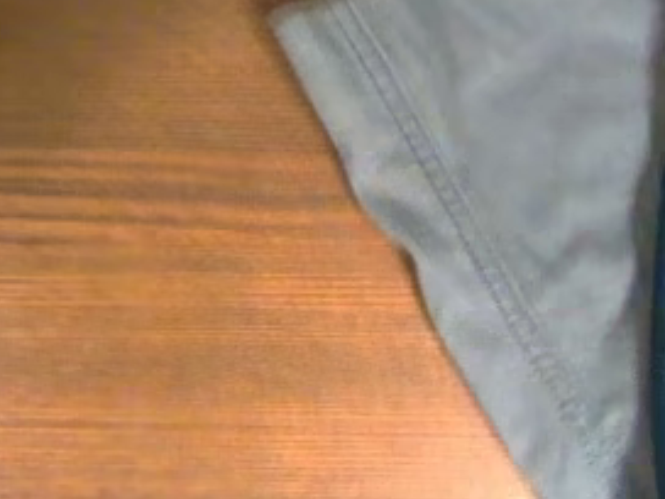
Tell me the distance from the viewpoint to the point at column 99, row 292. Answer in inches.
Estimated at 11.7 in.
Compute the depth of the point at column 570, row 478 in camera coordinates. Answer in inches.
11.4 in, roughly.
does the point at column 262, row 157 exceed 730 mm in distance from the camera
no
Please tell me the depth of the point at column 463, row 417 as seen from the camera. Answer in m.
It's about 0.292 m away.
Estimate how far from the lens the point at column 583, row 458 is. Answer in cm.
The point at column 583, row 458 sits about 28.9 cm away.
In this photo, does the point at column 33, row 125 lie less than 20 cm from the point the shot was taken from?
no
